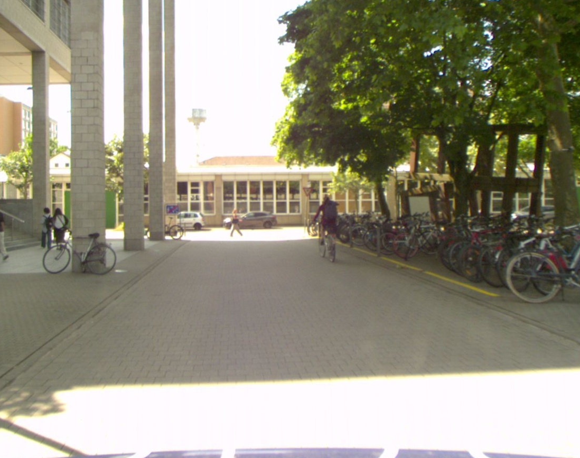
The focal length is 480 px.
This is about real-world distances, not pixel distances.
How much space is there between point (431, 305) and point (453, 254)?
372 centimetres

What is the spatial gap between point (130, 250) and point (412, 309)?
36.9 feet

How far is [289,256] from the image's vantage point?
52.1 feet

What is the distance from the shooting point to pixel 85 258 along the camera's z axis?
35.1ft

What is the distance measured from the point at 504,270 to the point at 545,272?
98cm

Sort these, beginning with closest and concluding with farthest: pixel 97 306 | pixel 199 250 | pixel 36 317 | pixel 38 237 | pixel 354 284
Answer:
1. pixel 36 317
2. pixel 97 306
3. pixel 354 284
4. pixel 199 250
5. pixel 38 237

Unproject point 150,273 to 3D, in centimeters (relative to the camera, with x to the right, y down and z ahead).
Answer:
(-363, 113, 1193)

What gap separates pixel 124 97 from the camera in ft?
52.4

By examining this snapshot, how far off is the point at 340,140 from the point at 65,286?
29.4ft

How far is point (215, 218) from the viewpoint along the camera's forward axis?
42.6 m

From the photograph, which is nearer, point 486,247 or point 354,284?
point 354,284

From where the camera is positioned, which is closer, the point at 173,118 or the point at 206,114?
the point at 173,118

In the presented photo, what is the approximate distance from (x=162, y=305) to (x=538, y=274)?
19.1 ft

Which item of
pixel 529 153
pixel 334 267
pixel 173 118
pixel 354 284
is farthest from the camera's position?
pixel 173 118

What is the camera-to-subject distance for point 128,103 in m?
16.0

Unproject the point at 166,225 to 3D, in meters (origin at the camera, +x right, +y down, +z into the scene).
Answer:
(-7.22, -0.19, 26.85)

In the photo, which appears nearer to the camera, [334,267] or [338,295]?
[338,295]

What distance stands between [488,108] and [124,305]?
16.8 metres

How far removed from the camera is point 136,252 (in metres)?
16.3

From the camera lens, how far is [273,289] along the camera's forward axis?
9821mm

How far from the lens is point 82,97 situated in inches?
416

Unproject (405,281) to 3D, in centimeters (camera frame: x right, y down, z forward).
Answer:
(232, 108, 1052)

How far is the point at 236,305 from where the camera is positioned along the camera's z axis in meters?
8.32
